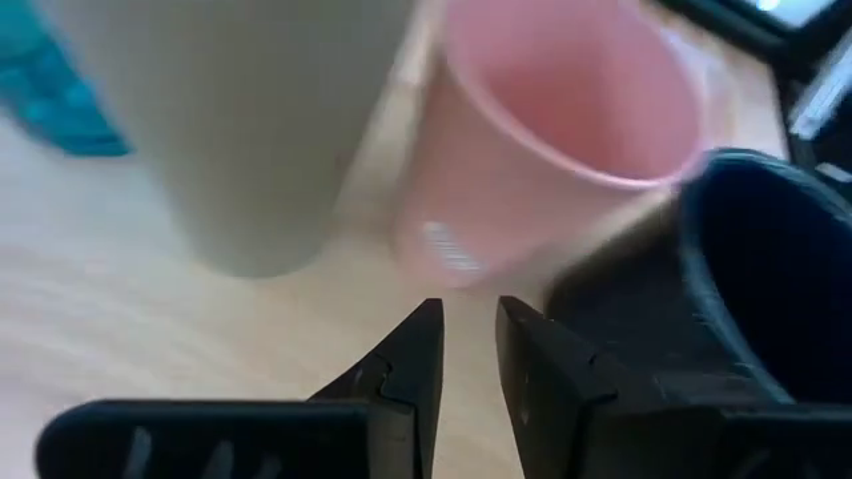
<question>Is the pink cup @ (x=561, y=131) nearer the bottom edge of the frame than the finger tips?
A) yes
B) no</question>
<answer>B</answer>
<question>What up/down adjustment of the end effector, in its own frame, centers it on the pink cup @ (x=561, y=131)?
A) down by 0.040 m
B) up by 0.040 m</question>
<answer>B</answer>
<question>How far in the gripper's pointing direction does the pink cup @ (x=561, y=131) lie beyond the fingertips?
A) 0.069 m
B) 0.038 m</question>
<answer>A</answer>
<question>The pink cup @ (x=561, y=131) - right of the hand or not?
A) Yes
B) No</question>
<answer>A</answer>
